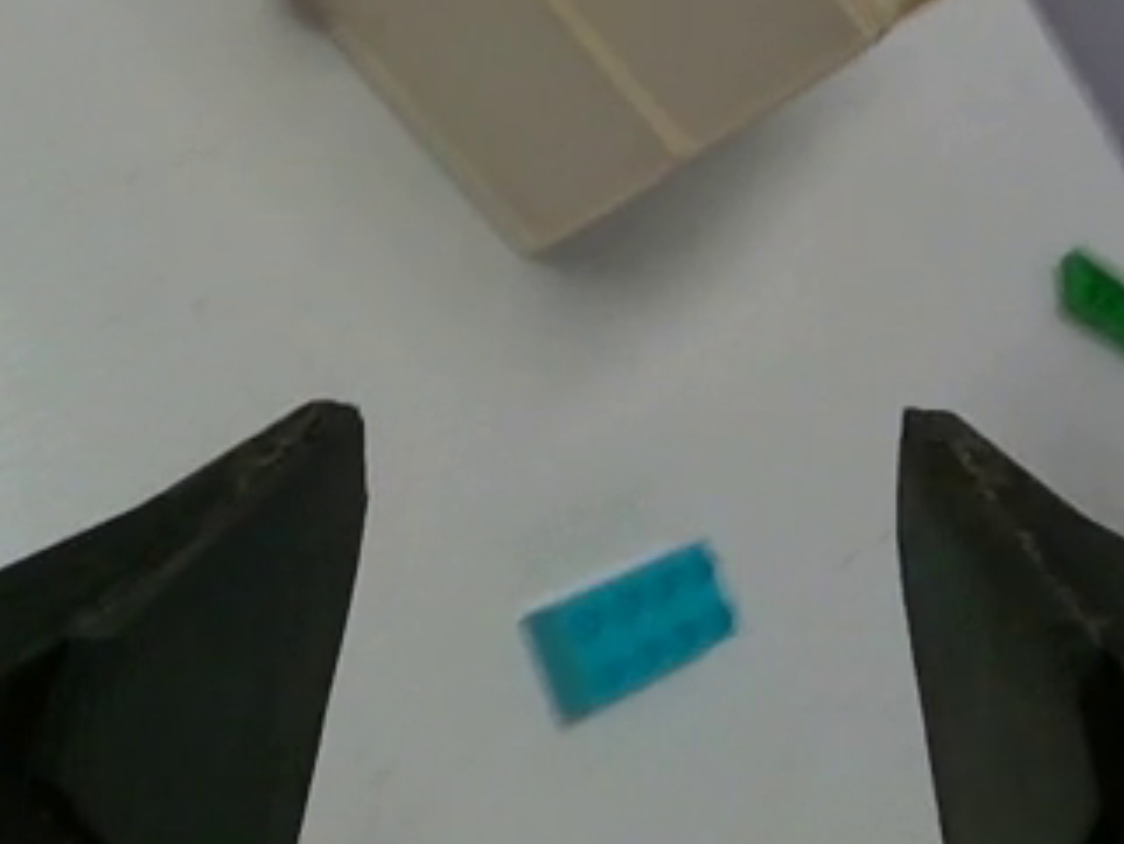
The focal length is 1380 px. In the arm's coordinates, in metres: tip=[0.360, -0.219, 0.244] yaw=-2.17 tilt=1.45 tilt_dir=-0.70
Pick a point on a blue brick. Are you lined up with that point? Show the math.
Blue brick: pixel (611, 639)
Going straight down, the gripper lands at: (8, 759)
Error right in the picture ≈ 0.153 m
Error up in the picture ≈ 0.052 m
Picture right, in the arm's axes = (cos(yaw), sin(yaw)) = (cos(-2.17), sin(-2.17)) = (-0.564, -0.826)
Picture up, in the arm's axes = (-sin(yaw), cos(yaw)) = (0.826, -0.564)
Move = error right × picture right + error up × picture up = 0.153 × (-0.564, -0.826) + 0.052 × (0.826, -0.564) = (-0.043, -0.156) m
Target = tip + move = (0.360, -0.219) + (-0.043, -0.156) = (0.317, -0.375) m
Distance to move = √((-0.043)² + (-0.156)²) = 0.162 m
Lined up (within 0.02 m)? 0.162 ≥ 0.02, so no
